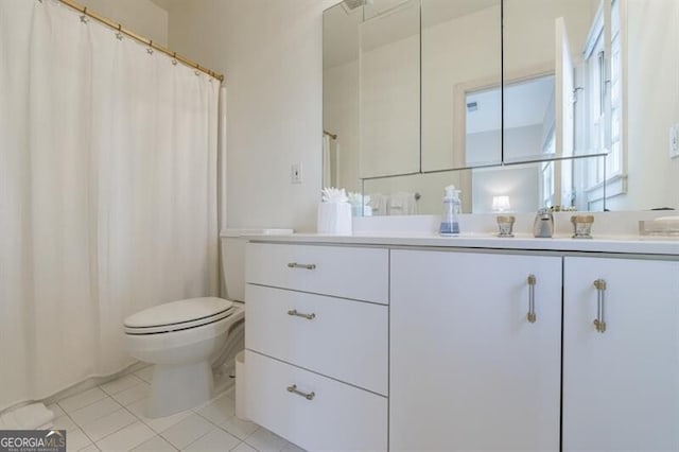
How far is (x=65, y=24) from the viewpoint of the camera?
1339 mm

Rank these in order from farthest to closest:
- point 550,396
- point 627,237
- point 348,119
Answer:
point 348,119 > point 627,237 > point 550,396

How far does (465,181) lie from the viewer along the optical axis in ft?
3.84

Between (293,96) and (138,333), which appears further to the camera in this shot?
(293,96)

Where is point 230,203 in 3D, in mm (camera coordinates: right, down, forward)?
(-716, -150, 1891)

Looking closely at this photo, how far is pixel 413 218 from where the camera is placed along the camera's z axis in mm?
1266

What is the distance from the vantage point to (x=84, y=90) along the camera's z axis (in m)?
1.42

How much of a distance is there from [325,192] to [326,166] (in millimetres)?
217

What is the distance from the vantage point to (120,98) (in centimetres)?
154

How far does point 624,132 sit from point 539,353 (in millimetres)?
789

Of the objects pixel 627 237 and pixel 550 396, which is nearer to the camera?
pixel 550 396

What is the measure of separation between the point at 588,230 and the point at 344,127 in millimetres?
1068

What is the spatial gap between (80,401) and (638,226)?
2.36 m

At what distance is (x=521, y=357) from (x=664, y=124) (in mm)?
838

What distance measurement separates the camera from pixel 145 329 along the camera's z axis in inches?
45.5

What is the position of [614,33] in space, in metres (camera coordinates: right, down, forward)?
(0.90, -0.63, 0.94)

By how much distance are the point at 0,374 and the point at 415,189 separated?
6.29ft

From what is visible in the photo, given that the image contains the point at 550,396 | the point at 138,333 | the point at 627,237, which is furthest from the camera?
the point at 138,333

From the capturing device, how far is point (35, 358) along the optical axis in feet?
4.20

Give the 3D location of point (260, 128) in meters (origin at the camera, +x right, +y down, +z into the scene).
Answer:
(-0.47, -0.58, 1.72)

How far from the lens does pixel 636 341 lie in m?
0.58

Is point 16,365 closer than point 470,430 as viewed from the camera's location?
No

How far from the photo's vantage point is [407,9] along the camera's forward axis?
1297mm
